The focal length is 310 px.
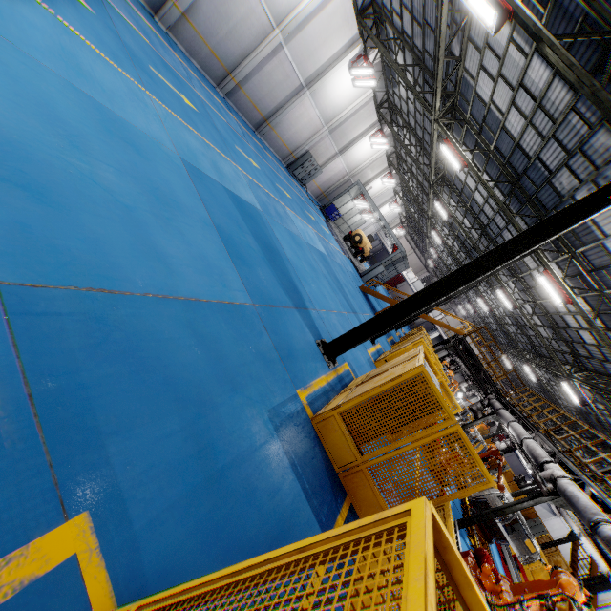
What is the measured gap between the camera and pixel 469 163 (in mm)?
14211

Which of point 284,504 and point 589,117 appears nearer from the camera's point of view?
point 284,504

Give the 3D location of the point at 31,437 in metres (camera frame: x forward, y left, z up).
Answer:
(2.12, 1.90, -0.92)

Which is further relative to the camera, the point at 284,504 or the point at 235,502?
the point at 284,504

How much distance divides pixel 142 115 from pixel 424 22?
13.3 meters

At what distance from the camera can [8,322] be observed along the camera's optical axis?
93.3 inches

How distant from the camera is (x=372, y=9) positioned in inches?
648

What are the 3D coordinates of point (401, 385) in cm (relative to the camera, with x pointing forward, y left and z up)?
(512, -161, -134)

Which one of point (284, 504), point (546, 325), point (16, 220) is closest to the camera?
point (16, 220)

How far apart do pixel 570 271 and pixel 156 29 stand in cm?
2014

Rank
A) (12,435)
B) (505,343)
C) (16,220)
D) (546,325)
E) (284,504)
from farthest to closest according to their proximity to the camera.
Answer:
(505,343) > (546,325) > (284,504) > (16,220) > (12,435)

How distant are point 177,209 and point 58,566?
200 inches

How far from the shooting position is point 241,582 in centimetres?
142

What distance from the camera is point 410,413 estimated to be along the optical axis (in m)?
5.05

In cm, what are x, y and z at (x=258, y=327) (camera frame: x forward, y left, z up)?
(582, 90, -43)

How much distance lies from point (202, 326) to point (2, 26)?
4925 millimetres

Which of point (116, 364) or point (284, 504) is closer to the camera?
point (116, 364)

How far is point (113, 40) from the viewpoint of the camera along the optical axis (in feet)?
24.2

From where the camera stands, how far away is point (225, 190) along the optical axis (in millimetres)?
8562

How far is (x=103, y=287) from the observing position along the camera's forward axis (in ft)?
10.8

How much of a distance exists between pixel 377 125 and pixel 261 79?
1195cm

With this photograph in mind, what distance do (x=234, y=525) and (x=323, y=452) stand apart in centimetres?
253

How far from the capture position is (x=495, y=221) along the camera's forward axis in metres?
18.3
